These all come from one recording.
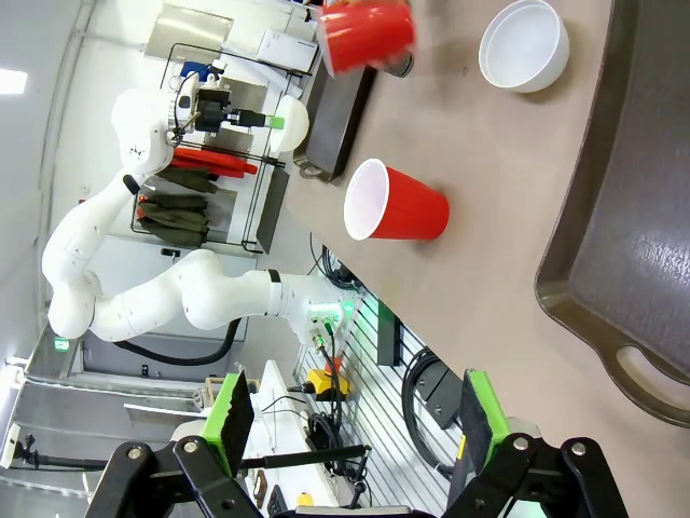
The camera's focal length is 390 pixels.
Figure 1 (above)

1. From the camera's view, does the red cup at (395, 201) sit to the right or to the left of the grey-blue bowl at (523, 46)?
left
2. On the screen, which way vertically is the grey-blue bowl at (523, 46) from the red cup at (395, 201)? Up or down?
up
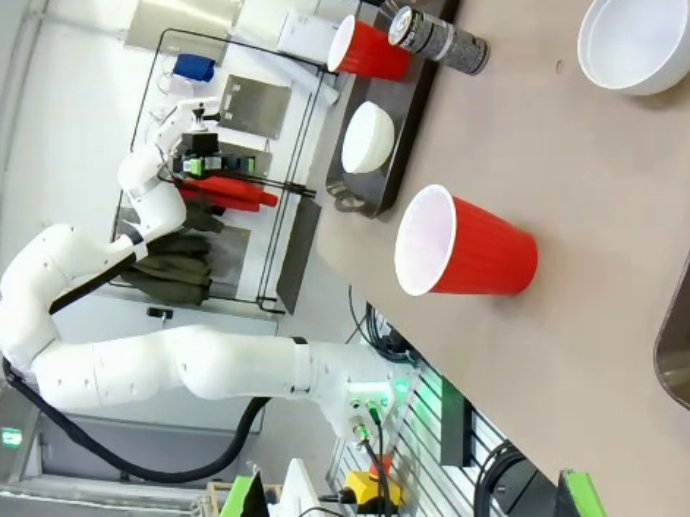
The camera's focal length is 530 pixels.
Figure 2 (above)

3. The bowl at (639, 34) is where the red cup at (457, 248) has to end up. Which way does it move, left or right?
right
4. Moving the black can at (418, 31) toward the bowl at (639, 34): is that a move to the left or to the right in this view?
right
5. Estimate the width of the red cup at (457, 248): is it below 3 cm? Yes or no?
no
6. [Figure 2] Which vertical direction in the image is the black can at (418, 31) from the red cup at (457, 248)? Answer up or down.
up
